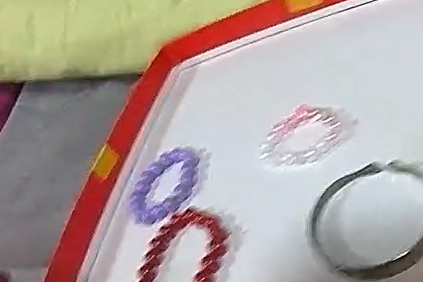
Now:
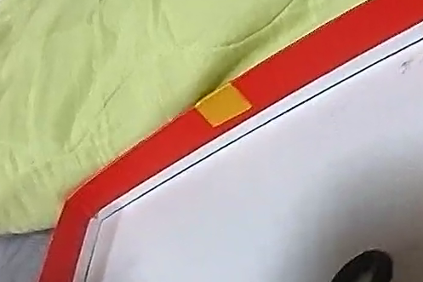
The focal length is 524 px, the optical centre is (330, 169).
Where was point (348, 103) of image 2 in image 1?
[385, 6]
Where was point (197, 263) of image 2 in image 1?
[271, 80]
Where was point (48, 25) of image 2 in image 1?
out of view
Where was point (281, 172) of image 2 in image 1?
[337, 35]
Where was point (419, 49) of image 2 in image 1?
out of view
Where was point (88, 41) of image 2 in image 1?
out of view
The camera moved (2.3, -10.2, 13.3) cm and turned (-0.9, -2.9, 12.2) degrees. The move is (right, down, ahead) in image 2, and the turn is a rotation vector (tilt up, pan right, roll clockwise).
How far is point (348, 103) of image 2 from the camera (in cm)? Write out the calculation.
Same point in image 1: (385, 6)
Lens distortion: too large to triangulate
Estimated depth ≈ 22.3 cm
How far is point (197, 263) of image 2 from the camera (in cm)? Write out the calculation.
Same point in image 1: (271, 80)
Lens distortion: small
Without the rotation = (271, 80) rotated by (0.9, 2.9, -12.2) degrees = (279, 84)
Shift in y = 84 - 263 = -179 px
Pixels from centre = 84 - 169 = -85 px
Depth = (focal length * move down - pixels from centre * move ahead) / shift = (524 * (-10.2) - (-85) * 13.3) / (-179) = (-5344.8 - (-1130.5)) / (-179) = -4214.3 / (-179) = 23.5 cm
